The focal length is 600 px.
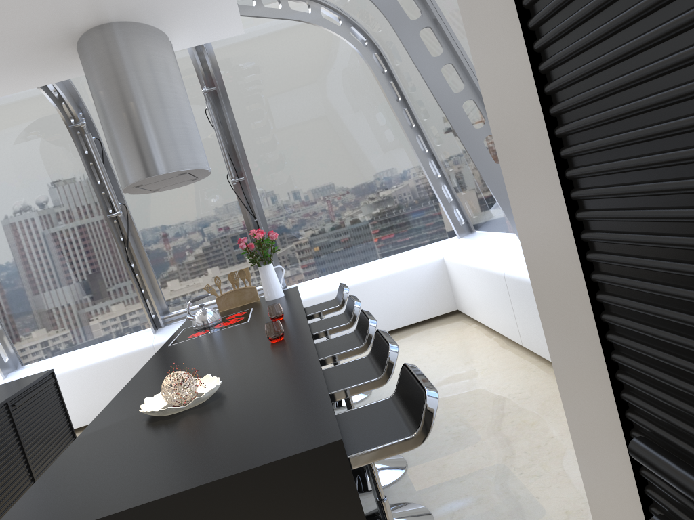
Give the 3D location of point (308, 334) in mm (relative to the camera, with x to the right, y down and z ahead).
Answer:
(-198, 383, 3103)

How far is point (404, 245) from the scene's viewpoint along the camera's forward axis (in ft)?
21.9

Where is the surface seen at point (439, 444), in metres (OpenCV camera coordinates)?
(0.52, 1.04, 3.39)

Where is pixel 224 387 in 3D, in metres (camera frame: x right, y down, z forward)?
(-0.51, 0.53, 2.50)

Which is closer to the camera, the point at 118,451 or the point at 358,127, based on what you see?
the point at 118,451

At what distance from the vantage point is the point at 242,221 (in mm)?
6245

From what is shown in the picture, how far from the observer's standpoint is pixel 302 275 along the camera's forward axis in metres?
6.57

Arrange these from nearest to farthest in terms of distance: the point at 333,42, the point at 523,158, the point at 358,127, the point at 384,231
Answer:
the point at 523,158, the point at 333,42, the point at 358,127, the point at 384,231

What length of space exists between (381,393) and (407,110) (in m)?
3.01

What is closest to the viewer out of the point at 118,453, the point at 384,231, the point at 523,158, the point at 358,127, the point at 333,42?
the point at 523,158

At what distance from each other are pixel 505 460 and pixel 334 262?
12.5 feet

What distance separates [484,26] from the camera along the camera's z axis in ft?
3.32

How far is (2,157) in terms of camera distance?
5.61 metres

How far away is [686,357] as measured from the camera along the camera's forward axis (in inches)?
28.0

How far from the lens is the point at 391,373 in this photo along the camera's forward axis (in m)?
2.42

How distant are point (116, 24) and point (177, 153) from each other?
840 millimetres

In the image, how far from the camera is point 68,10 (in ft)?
10.9

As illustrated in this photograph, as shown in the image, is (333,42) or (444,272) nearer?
(333,42)

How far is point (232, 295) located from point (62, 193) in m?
2.15

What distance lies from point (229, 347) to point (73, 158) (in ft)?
11.1

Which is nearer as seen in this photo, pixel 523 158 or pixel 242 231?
pixel 523 158

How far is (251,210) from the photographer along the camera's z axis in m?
5.98

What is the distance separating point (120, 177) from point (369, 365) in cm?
226
